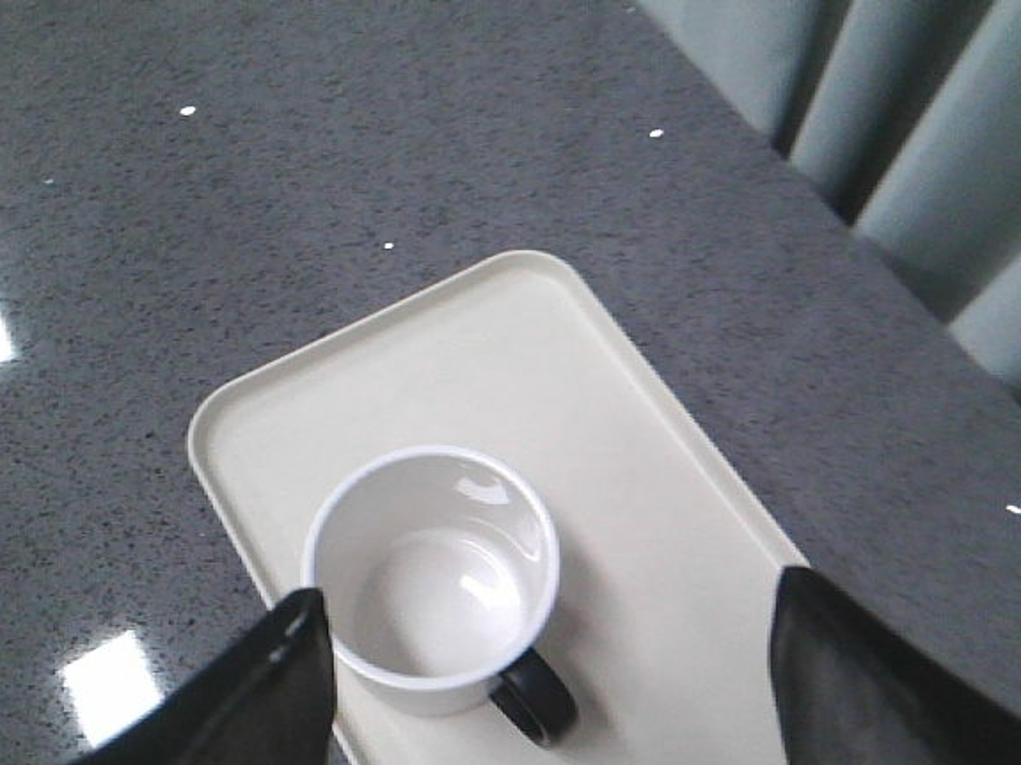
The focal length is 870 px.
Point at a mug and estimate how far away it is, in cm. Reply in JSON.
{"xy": [430, 554], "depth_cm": 41.2}
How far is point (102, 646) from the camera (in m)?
0.38
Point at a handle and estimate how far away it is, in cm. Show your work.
Location: (533, 696)
Endpoints: (506, 669), (567, 731)
Size in the image = √((567 − 506)² + (731 − 669)²) = 87 px
Physical size ≈ 3.3 cm
Distance from the camera = focal length × physical size ÷ size in the image = 870 × 3.3 ÷ 87 = 33.0 cm
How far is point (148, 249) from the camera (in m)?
0.48
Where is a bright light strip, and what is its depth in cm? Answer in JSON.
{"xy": [110, 682], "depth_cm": 37.6}
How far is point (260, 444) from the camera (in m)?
0.43
